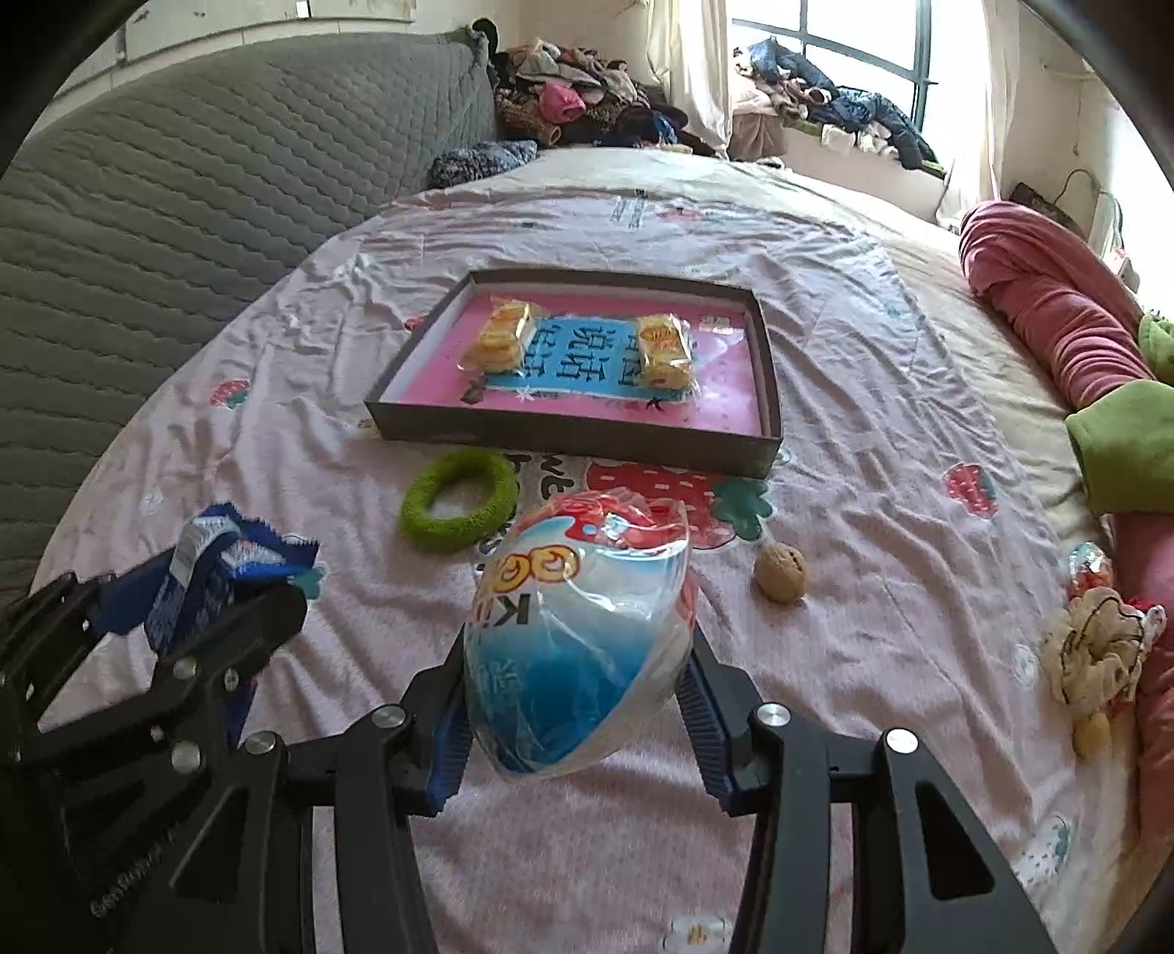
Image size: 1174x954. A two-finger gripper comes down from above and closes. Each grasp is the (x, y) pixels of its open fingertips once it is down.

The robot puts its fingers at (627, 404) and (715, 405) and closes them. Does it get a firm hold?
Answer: No

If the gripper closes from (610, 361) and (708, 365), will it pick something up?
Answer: Yes

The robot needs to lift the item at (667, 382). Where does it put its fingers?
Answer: [[623, 360], [697, 364]]

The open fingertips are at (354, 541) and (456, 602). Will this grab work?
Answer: No

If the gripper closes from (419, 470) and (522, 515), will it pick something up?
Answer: Yes

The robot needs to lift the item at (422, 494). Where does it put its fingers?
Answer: [[393, 526], [526, 474]]

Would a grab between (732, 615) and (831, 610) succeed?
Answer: No

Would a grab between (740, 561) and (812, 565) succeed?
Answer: Yes

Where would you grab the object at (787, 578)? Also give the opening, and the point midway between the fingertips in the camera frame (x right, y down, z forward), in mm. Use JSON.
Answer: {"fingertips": [[738, 553], [818, 602]], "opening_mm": 54, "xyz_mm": [106, 35, 227]}

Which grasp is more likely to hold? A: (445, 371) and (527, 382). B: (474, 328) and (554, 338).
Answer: B

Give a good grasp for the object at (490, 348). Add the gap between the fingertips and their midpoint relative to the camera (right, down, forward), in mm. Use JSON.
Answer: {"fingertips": [[474, 334], [550, 341]], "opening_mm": 75, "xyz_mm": [-64, -156, 375]}

